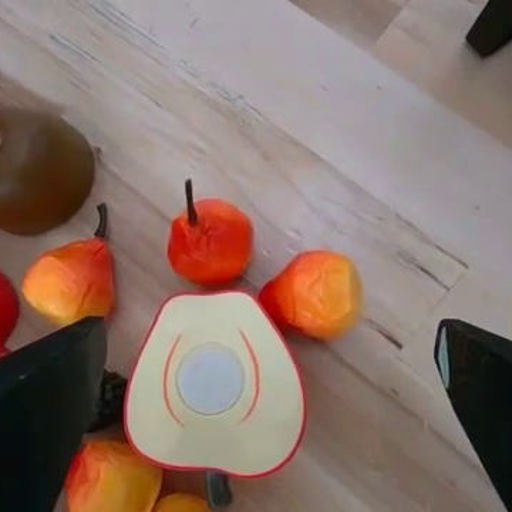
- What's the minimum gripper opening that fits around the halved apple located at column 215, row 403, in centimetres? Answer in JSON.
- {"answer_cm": 5.3}
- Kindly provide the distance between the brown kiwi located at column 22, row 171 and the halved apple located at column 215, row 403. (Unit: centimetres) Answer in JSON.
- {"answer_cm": 10.4}
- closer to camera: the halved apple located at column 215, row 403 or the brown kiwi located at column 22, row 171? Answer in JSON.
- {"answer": "halved apple"}
